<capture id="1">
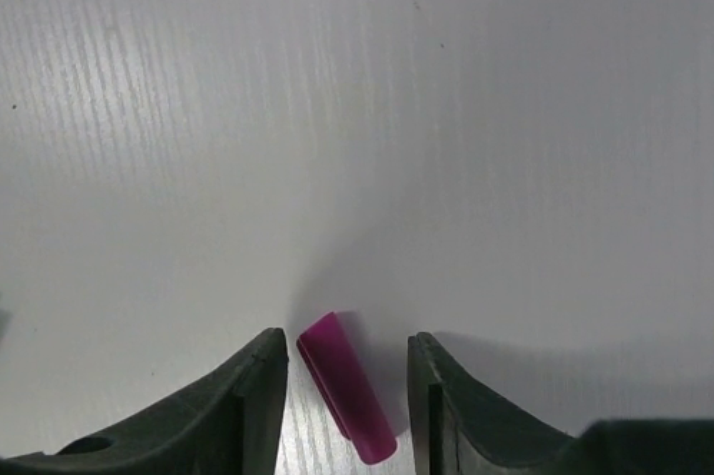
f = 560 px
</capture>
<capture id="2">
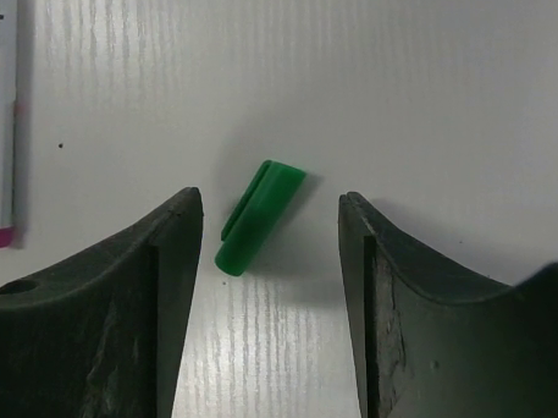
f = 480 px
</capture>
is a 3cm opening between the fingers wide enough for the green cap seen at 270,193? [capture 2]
Yes
